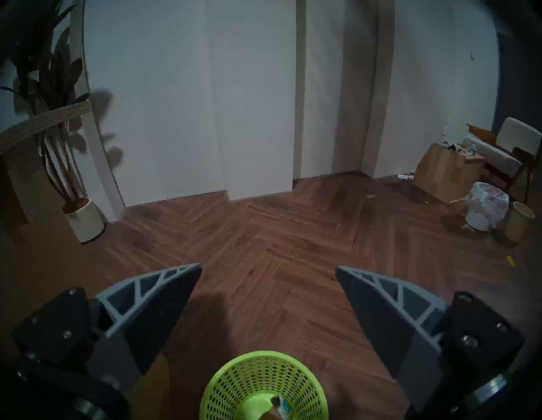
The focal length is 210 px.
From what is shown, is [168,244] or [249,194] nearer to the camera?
[168,244]

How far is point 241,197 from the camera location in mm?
1528

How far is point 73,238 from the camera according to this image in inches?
12.00

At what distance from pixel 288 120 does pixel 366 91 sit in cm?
82.7

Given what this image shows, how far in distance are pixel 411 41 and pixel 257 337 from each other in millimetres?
2178

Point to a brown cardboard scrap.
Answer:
[271, 416]

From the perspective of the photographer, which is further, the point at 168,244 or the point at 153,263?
the point at 168,244

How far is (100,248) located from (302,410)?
1279 mm

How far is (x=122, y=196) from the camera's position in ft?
4.751

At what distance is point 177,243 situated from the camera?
1.116 metres

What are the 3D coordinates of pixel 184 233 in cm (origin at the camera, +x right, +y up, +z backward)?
(-49.2, -14.1, -119.3)

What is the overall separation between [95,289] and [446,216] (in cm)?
180.7

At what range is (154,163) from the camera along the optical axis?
1.408 meters

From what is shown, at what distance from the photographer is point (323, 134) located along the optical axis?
5.480ft

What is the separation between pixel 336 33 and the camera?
4.267 ft

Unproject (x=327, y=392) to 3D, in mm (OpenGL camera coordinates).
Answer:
(175, -536, -522)

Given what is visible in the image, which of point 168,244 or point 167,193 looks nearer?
point 168,244

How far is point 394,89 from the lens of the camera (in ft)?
4.731
